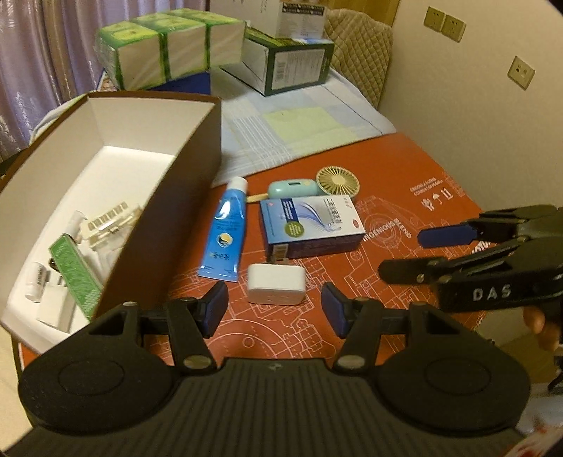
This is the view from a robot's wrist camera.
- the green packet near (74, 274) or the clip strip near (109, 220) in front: the green packet
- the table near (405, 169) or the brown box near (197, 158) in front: the brown box
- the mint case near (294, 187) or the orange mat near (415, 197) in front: the mint case
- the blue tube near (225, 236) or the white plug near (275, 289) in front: the white plug
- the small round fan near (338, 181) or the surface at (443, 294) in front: the surface at (443, 294)
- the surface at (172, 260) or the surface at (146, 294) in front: the surface at (146, 294)
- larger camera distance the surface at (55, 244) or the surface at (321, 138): the surface at (321, 138)
